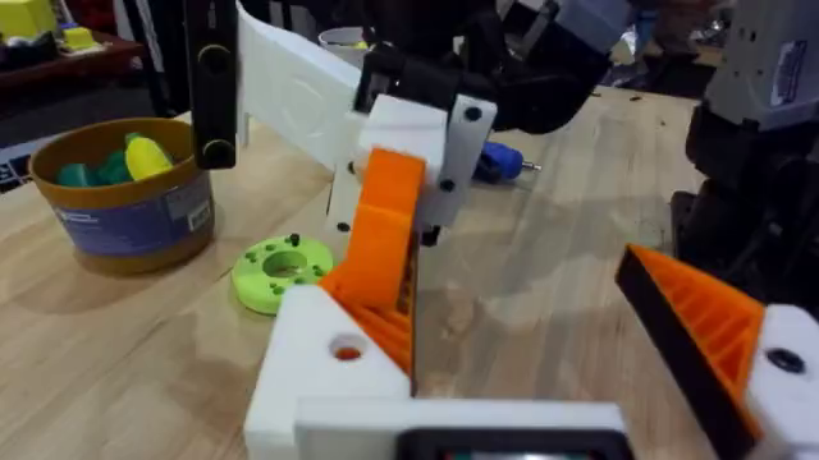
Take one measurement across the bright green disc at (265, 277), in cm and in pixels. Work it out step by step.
Real span ≈ 8.5 cm
Opposite edges: (239, 298), (314, 240)
Span in pixels = √((314 - 239)² + (298 - 240)²) = 95 px
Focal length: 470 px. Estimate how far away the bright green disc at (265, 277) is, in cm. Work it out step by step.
Depth = focal length · real span / span in pixels = 470 · 8.5 / 95 = 42.1 cm
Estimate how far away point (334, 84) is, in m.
0.240
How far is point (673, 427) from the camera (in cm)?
31.7
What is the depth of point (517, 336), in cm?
37.7
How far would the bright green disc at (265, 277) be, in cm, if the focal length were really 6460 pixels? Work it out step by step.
Depth = focal length · real span / span in pixels = 6460 · 8.5 / 95 = 578.0 cm
